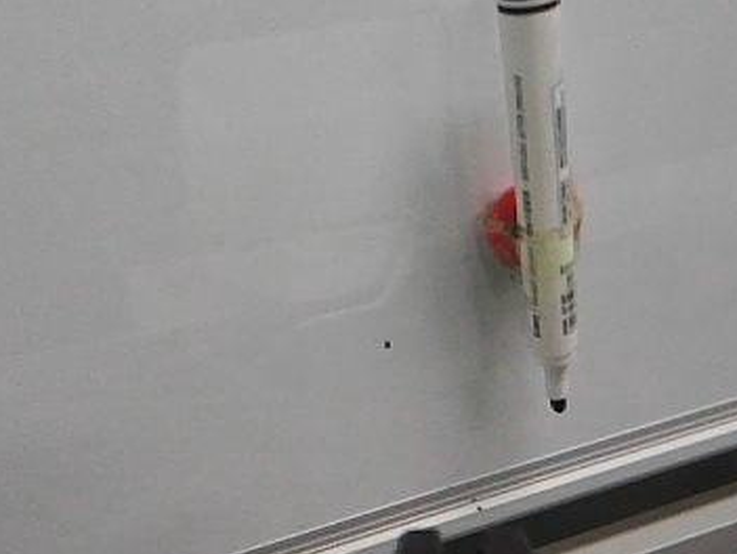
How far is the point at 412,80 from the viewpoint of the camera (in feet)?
0.893

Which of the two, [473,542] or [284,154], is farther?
[473,542]

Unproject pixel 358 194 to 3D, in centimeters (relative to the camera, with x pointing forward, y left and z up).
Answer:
(28.2, 0.3, 2.2)

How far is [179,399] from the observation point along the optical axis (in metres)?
0.294

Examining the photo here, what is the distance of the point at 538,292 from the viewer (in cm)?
28.1

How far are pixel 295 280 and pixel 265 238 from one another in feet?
0.050

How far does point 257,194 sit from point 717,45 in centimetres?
13.7

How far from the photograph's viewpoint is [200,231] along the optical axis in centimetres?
27.6

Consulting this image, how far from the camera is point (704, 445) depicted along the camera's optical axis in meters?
0.352

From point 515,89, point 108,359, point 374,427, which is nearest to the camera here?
point 515,89

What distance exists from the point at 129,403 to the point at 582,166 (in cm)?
14.4

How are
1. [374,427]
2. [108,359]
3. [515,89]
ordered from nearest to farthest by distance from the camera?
1. [515,89]
2. [108,359]
3. [374,427]

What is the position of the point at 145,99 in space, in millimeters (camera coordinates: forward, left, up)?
(258, 53, 43)

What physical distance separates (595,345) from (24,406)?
169 mm

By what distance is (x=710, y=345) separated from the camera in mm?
339

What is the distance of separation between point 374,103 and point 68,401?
0.115 meters

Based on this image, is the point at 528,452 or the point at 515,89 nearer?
the point at 515,89

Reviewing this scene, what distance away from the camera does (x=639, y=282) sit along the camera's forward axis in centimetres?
32.0

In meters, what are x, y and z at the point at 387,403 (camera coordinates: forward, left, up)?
(0.313, -0.006, -0.039)

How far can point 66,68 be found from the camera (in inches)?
9.91

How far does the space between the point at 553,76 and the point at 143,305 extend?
12.2 cm

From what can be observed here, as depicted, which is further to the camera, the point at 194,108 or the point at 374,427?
the point at 374,427

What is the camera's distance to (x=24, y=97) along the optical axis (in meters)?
0.253
